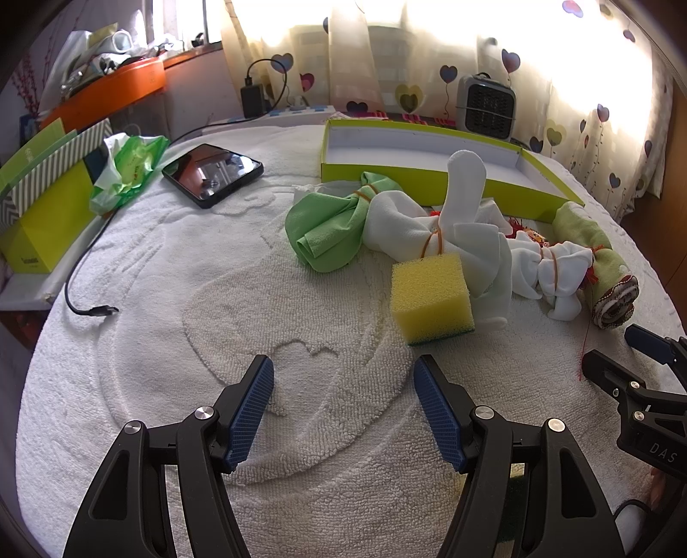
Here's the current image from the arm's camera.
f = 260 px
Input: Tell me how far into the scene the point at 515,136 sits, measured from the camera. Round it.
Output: Its depth is about 19 inches.
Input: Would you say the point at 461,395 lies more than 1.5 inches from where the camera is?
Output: Yes
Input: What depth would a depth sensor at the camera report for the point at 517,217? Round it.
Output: 8 inches from the camera.
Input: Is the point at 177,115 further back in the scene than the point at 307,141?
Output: Yes
